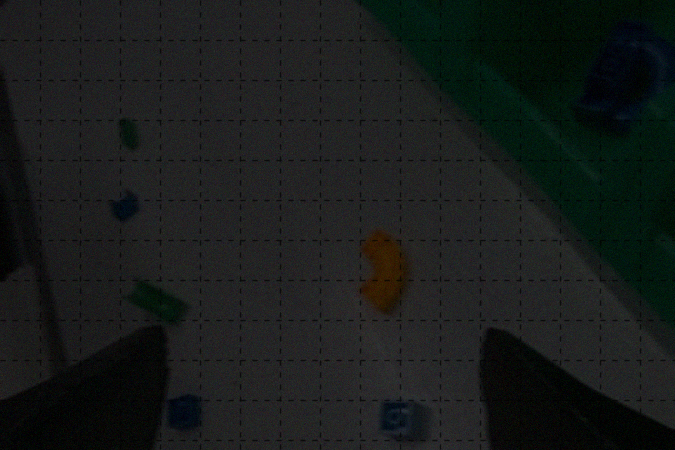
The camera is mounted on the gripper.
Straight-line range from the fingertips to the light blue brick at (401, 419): 17.4 cm.
